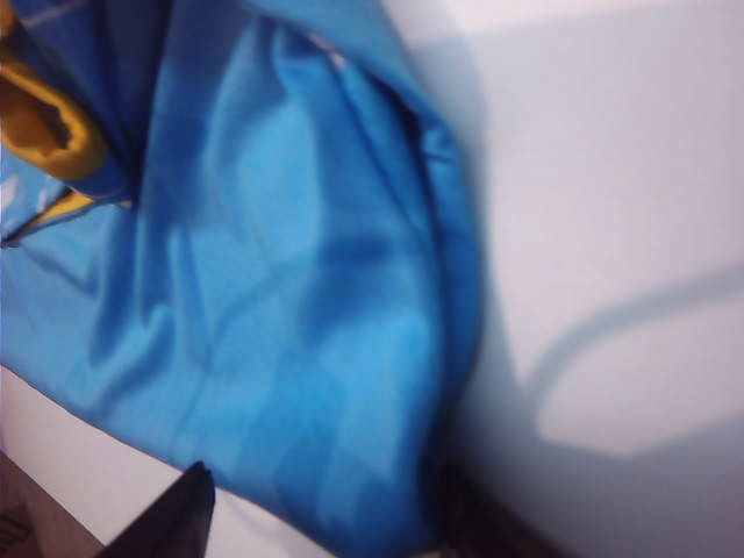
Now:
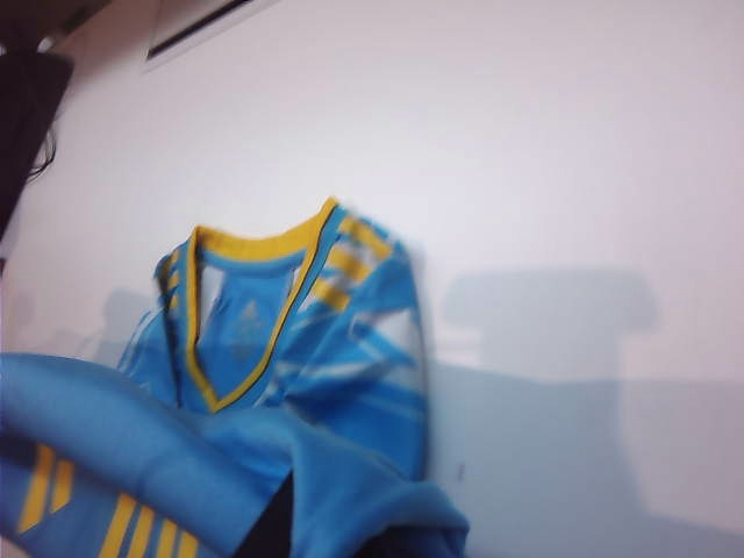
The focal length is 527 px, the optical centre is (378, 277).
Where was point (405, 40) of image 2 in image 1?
out of view
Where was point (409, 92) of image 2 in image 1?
out of view
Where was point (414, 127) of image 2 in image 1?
out of view
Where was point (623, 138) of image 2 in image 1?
out of view
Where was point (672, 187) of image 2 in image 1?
out of view
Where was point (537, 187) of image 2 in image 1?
out of view
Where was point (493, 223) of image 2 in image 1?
out of view
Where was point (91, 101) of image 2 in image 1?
out of view
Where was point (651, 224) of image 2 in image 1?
out of view
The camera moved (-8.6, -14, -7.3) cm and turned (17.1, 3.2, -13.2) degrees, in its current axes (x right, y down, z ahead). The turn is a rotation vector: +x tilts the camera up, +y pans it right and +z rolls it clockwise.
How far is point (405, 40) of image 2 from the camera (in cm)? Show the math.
Match in image 1: out of view, so can't triangulate
Depth ≈ 34.1 cm
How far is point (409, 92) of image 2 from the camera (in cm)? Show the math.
Match in image 1: out of view, so can't triangulate
Depth ≈ 32.6 cm
